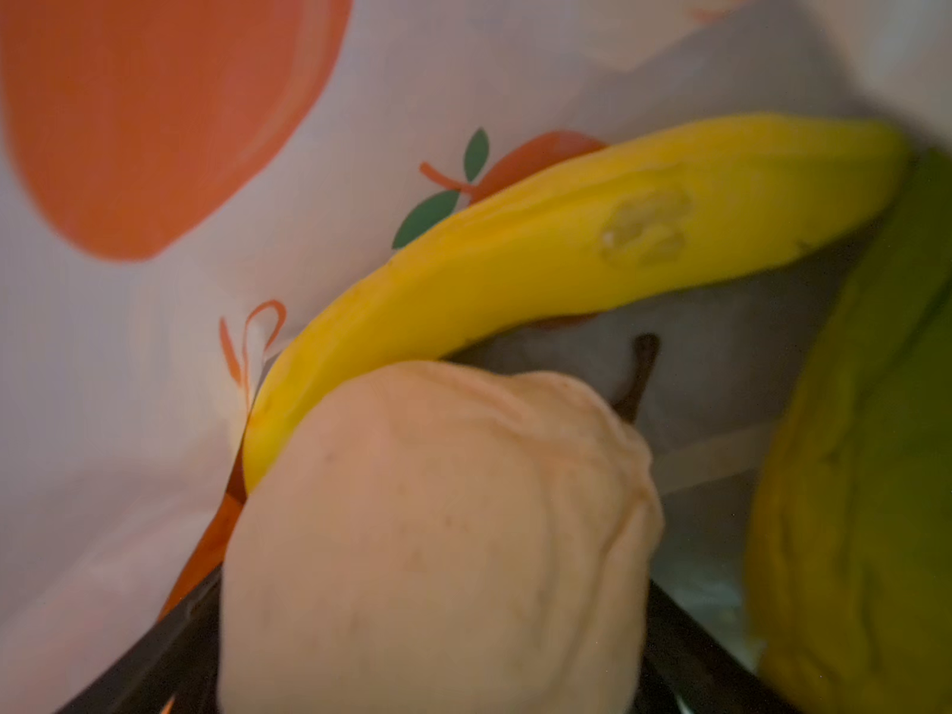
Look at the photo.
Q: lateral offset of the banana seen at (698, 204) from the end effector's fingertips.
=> Roughly 52 mm to the right.
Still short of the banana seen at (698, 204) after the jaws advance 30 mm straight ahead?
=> no
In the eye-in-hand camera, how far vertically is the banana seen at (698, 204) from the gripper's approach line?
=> 76 mm up in the wrist view.
